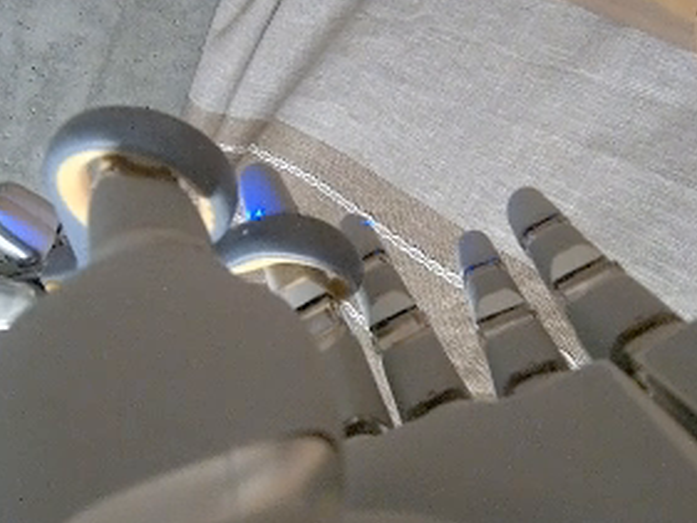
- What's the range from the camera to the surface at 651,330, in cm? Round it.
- 9 cm.
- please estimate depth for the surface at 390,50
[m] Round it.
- 0.71 m.
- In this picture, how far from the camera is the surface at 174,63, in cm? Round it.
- 94 cm.
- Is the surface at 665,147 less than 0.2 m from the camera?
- No.
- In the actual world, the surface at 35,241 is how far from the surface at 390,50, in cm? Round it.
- 56 cm.
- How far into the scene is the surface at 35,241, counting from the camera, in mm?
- 241 mm.
